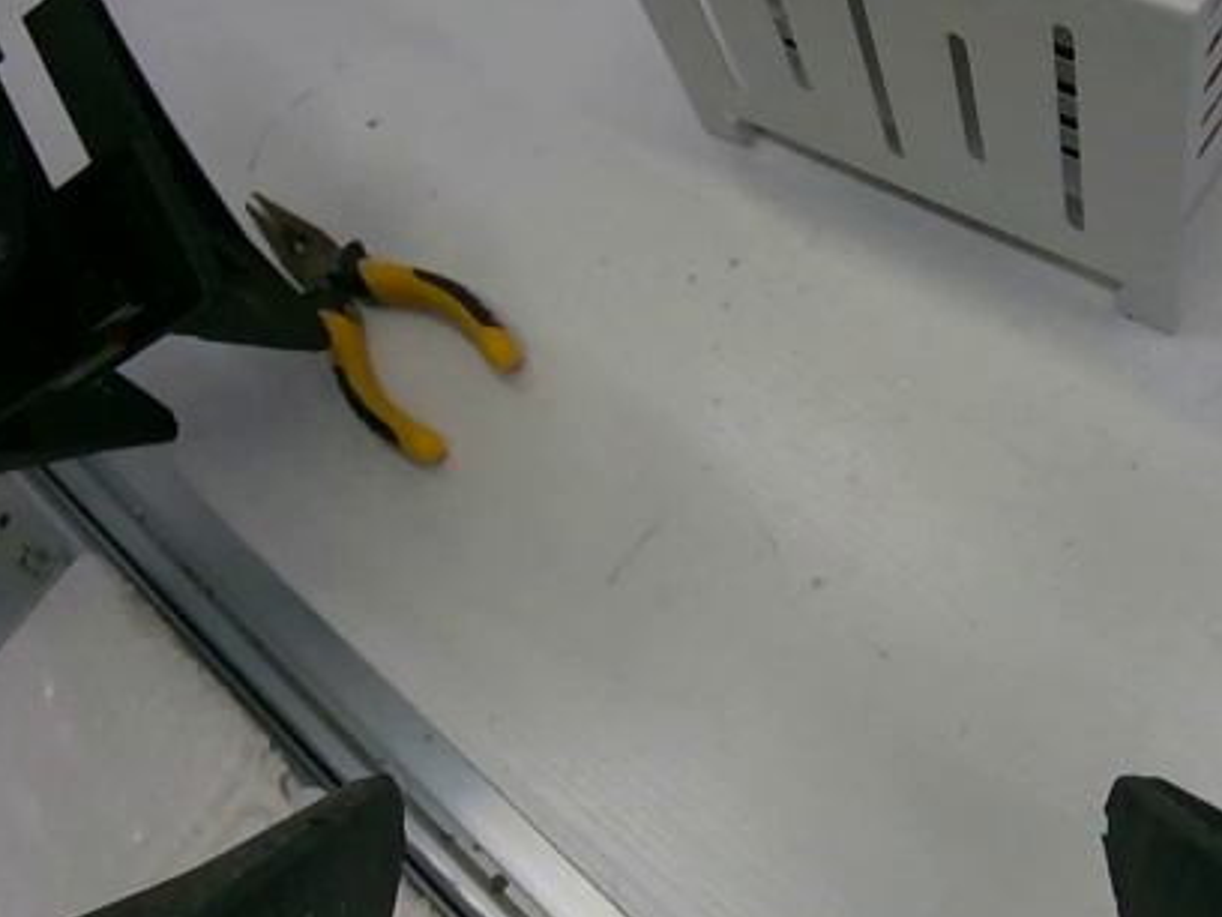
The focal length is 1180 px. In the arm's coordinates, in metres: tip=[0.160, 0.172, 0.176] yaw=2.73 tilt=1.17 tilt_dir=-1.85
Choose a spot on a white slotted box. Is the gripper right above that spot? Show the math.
White slotted box: pixel (1037, 61)
Where the gripper would land: (958, 909)
Gap right in the picture ≈ 0.044 m
Gap up in the picture ≈ 0.187 m
Picture right, in the arm's axes = (cos(yaw), sin(yaw)) = (cos(2.73), sin(2.73)) = (-0.916, 0.400)
Picture up, in the arm's axes = (-sin(yaw), cos(yaw)) = (-0.400, -0.916)
Move = gap right · picture right + gap up · picture up = 0.044 · (-0.916, 0.400) + 0.187 · (-0.400, -0.916) = (-0.115, -0.154) m
Goal = tip + move = (0.160, 0.172) + (-0.115, -0.154) = (0.045, 0.018) m
Length of the move = √((-0.115)² + (-0.154)²) = 0.192 m
Lined up (within 0.02 m)? 0.192 ≥ 0.02, so no
